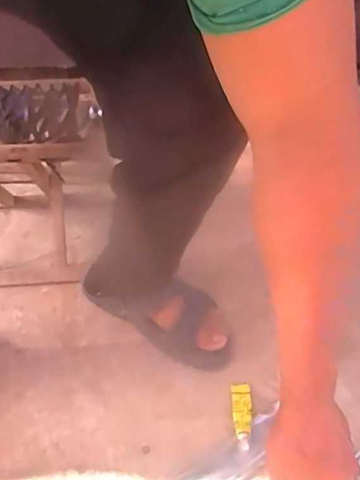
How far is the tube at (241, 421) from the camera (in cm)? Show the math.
Opposite edges: (240, 384), (244, 450)
Real size ≈ 9.6 cm
Size in the image = √((244 - 240)² + (450 - 384)²) = 66 px
Focal length ≈ 430 px
Depth = focal length × real size / size in the image = 430 × 9.6 / 66 = 62.5 cm
